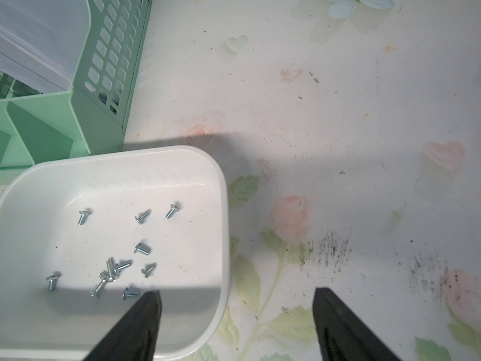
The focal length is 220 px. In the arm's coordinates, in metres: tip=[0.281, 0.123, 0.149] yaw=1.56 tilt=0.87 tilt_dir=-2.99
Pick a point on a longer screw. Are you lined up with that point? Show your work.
Longer screw: pixel (129, 294)
Spot straight below the gripper: (255, 281)
Offset right in the picture ~ -0.137 m
Offset up in the picture ~ -0.014 m
Picture right, in the arm's axes = (cos(yaw), sin(yaw)) = (cos(1.56), sin(1.56)) = (0.011, 1.000)
Picture up, in the arm's axes = (-sin(yaw), cos(yaw)) = (-1.000, 0.011)
Move = offset right * picture right + offset up * picture up = -0.137 * (0.011, 1.000) + (-0.014) * (-1.000, 0.011) = (0.012, -0.137) m
Target = tip + move = (0.281, 0.123) + (0.012, -0.137) = (0.293, -0.014) m
Distance to move = sqrt(0.012**2 + (-0.137)**2) = 0.138 m
Lined up (within 0.02 m)? 0.138 >= 0.02, so no
